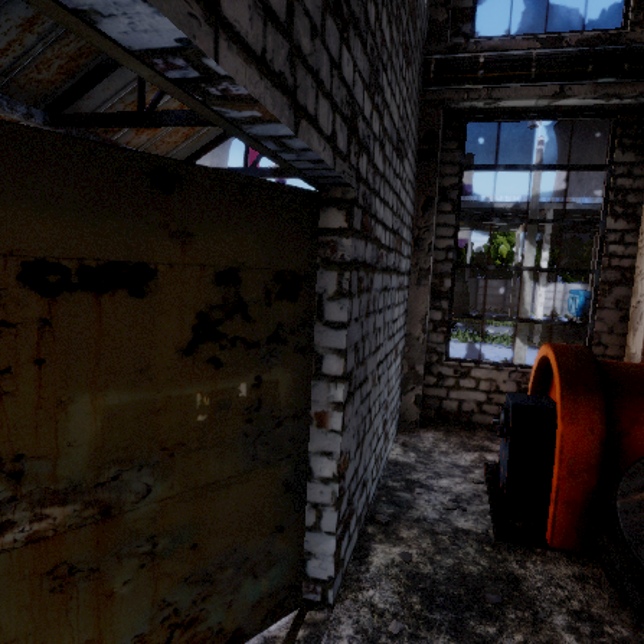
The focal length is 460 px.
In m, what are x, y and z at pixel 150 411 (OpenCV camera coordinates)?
(-1.14, 0.60, 3.13)

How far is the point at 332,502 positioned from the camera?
13.8 feet

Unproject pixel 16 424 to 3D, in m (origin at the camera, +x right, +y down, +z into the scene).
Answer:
(-1.67, 0.56, 2.61)

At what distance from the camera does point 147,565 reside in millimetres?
3242

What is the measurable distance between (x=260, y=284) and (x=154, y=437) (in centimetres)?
134

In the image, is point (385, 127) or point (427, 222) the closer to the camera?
point (385, 127)

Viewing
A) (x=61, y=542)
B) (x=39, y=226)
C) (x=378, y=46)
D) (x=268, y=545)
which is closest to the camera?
(x=39, y=226)

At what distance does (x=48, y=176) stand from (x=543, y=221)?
29.5 feet

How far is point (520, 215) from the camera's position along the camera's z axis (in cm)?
3169

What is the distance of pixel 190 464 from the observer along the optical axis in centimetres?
339

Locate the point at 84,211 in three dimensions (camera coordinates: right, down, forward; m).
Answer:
(-1.36, -0.64, 2.73)

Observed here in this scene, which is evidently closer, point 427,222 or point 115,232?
point 115,232

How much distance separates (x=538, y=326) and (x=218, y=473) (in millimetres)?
26054

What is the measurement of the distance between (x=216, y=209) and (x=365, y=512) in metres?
4.30

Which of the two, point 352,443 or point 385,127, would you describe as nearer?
point 352,443

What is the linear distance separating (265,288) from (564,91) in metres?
7.44

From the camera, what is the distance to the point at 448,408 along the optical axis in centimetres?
1002

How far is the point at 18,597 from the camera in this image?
2.71 m

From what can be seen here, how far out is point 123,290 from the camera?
9.60ft

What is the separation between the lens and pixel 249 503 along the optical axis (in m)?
3.81

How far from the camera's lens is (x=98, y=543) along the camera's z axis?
2994 millimetres

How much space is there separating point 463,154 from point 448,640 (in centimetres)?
853

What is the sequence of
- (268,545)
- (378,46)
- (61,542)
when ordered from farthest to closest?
1. (378,46)
2. (268,545)
3. (61,542)
